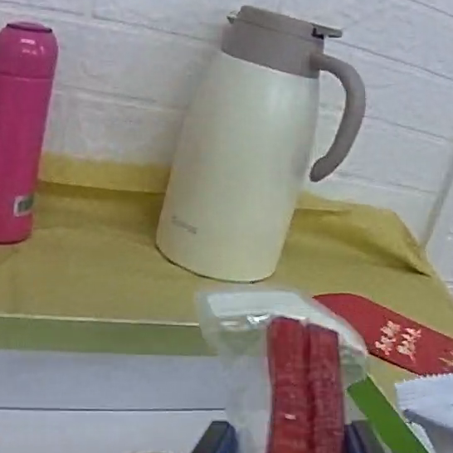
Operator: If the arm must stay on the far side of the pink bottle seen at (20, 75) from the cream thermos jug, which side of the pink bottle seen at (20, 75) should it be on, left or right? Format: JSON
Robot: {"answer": "left"}
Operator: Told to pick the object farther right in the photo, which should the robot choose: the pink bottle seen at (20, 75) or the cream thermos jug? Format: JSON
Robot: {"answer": "the cream thermos jug"}
